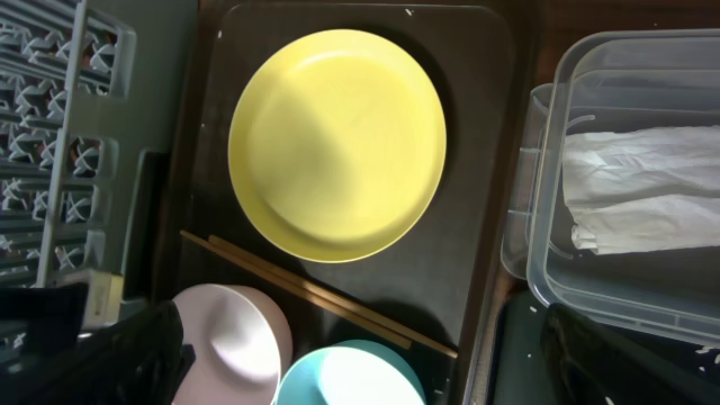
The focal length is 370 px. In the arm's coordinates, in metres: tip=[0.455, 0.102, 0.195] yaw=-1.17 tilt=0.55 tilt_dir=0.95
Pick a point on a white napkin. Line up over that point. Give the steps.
White napkin: at (641, 191)
Where the gripper would land: (435, 254)
Gap right in the picture ≈ 0.131 m
Gap up in the picture ≈ 0.045 m
Picture right, in the arm's axes = (cos(yaw), sin(yaw)) = (cos(-1.17), sin(-1.17)) = (0.390, -0.921)
Picture up, in the arm's axes = (-sin(yaw), cos(yaw)) = (0.921, 0.390)
Move = gap right * picture right + gap up * picture up = 0.131 * (0.390, -0.921) + 0.045 * (0.921, 0.390) = (0.093, -0.103) m
Goal = tip + move = (0.455, 0.102) + (0.093, -0.103) = (0.548, -0.001) m
Distance to move = sqrt(0.093^2 + (-0.103)^2) = 0.139 m
Already lined up (within 0.02 m)? 0.139 >= 0.02, so no
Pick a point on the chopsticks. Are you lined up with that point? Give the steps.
Chopsticks: at (327, 295)
Where the gripper would land: (435, 254)
Gap right in the picture ≈ -0.089 m
Gap up in the picture ≈ -0.038 m
Picture right, in the arm's axes = (cos(yaw), sin(yaw)) = (cos(-1.17), sin(-1.17)) = (0.390, -0.921)
Picture up, in the arm's axes = (-sin(yaw), cos(yaw)) = (0.921, 0.390)
Move = gap right * picture right + gap up * picture up = -0.089 * (0.390, -0.921) + (-0.038) * (0.921, 0.390) = (-0.070, 0.067) m
Goal = tip + move = (0.455, 0.102) + (-0.070, 0.067) = (0.385, 0.169) m
Distance to move = sqrt((-0.070)^2 + 0.067^2) = 0.097 m
Lined up (within 0.02 m)? 0.097 >= 0.02, so no
